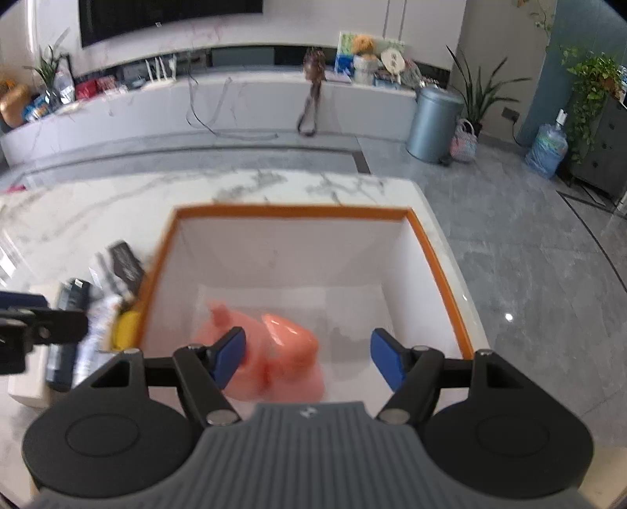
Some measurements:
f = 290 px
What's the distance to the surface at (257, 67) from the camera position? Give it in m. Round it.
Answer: 1.5 metres
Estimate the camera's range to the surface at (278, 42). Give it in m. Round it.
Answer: 1.3 metres
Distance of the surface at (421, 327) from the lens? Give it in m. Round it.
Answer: 0.2 metres
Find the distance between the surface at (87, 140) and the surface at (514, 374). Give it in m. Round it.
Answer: 2.2 metres
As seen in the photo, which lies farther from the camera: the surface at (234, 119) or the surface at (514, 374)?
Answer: the surface at (234, 119)
